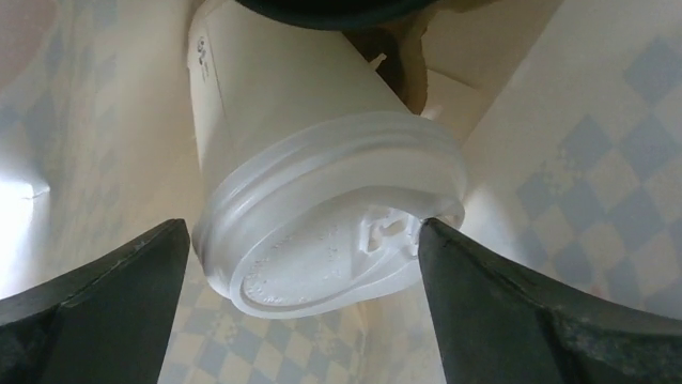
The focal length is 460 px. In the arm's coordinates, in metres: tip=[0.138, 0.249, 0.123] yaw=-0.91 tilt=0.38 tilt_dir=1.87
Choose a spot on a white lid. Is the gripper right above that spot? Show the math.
White lid: at (307, 233)
Going straight down, the gripper lands at: (301, 218)
Error right in the image ≈ 0.007 m
Error up in the image ≈ 0.011 m, after correcting for the viewing angle (in raw pixels, the point is below the landing spot)
Image right, in the arm's axes = (cos(yaw), sin(yaw)) = (cos(-0.91), sin(-0.91)) = (0.614, -0.790)
Image up, in the arm's axes = (-sin(yaw), cos(yaw)) = (0.790, 0.614)
Move = error right × image right + error up × image up = 0.007 × (0.614, -0.790) + 0.011 × (0.790, 0.614) = (0.013, 0.001) m
Goal = tip + move = (0.138, 0.249) + (0.013, 0.001) = (0.151, 0.250) m
Distance to move = √(0.013² + 0.001²) = 0.013 m
Lined up (within 0.02 m)? 0.013 < 0.02, so yes
